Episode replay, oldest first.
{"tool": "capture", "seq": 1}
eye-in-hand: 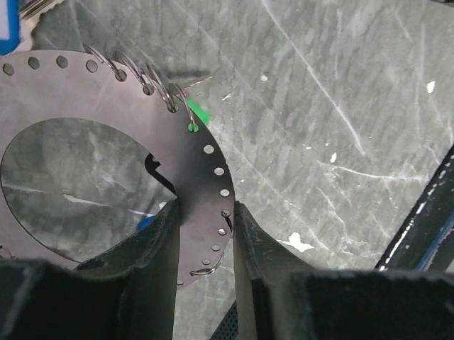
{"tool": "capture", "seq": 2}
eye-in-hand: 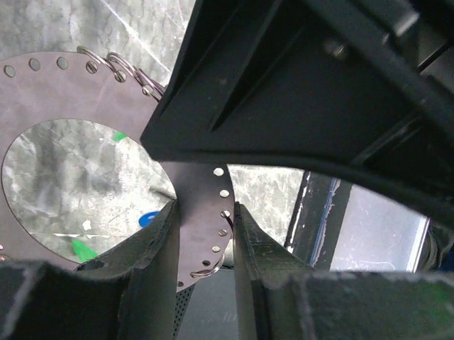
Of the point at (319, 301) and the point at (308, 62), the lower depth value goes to the point at (319, 301).
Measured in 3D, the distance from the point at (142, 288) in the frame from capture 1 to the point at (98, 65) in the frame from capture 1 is 0.09 m.
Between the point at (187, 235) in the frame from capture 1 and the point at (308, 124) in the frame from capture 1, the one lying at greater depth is the point at (308, 124) in the frame from capture 1.
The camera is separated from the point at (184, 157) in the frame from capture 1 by 0.13 m.
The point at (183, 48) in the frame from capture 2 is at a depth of 0.10 m.
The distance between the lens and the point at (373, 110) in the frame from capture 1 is 0.25 m.
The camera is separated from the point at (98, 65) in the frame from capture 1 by 0.11 m.
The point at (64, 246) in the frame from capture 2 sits 0.23 m from the camera.
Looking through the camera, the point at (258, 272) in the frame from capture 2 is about 0.07 m away.
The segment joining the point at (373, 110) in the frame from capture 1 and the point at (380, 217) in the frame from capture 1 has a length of 0.12 m.
